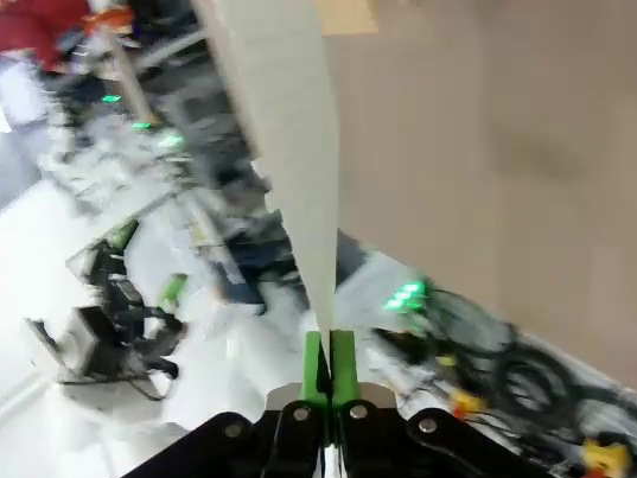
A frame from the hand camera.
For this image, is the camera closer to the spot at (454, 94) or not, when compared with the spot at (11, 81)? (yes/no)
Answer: yes
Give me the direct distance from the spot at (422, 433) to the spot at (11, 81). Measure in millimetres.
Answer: 4892
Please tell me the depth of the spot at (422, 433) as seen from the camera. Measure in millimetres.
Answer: 91
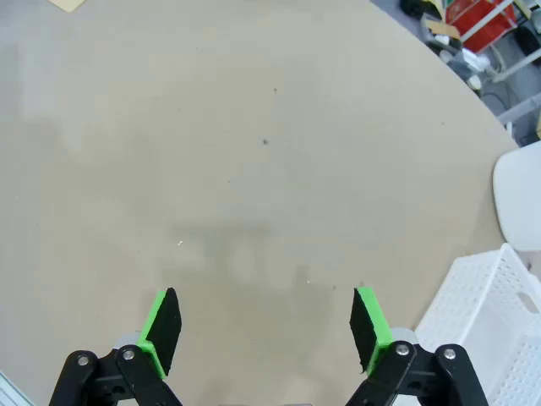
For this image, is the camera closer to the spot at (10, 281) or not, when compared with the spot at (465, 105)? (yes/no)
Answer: yes
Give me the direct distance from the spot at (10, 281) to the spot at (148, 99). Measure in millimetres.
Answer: 215
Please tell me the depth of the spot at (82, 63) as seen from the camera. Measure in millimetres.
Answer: 242
